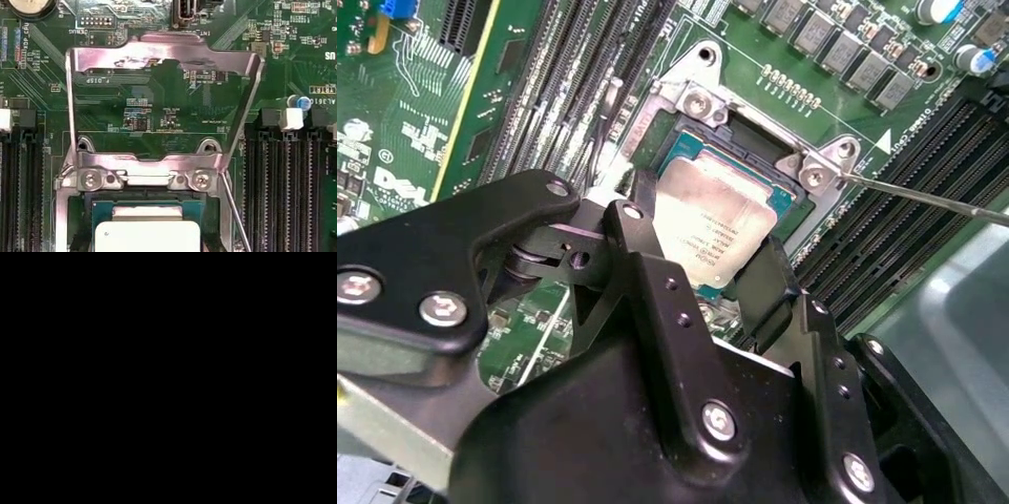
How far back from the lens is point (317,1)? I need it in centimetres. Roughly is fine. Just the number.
17

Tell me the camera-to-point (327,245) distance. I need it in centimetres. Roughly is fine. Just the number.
17

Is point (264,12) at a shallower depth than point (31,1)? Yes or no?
no

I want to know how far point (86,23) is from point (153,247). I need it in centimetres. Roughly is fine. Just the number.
10

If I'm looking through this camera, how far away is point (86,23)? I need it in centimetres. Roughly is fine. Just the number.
15

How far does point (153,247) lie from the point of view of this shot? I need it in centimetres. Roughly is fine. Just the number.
15

